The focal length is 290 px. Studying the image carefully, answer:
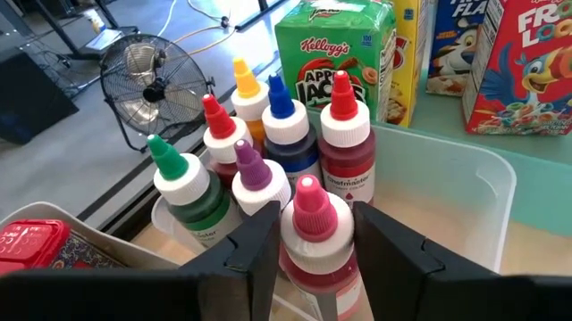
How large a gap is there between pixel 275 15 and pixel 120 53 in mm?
1613

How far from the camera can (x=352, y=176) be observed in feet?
0.58

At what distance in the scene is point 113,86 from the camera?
1.47 m

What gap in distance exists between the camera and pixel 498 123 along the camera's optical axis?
0.24 meters

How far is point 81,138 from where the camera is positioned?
6.319ft

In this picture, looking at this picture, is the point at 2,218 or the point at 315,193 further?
the point at 2,218

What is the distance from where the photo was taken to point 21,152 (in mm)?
1970

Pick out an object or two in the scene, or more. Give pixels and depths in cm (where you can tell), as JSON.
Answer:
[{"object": "cap", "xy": [288, 234], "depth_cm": 9.8}, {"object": "pink-capped bottle", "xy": [311, 209], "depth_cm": 8.9}, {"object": "clear bin", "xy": [487, 182]}]

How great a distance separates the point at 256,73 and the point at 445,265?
2095 millimetres

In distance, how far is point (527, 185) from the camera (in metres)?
0.17

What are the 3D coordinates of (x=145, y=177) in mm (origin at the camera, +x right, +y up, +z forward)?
(-767, -78, 1539)

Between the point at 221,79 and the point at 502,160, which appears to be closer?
the point at 502,160

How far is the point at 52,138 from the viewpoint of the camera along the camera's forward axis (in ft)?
6.57

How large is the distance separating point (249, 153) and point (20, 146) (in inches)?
104.91

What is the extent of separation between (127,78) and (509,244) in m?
1.65

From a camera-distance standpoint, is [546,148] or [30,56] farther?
[30,56]

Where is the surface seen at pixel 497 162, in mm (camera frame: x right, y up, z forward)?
(115, 0, 157)

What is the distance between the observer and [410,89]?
236mm
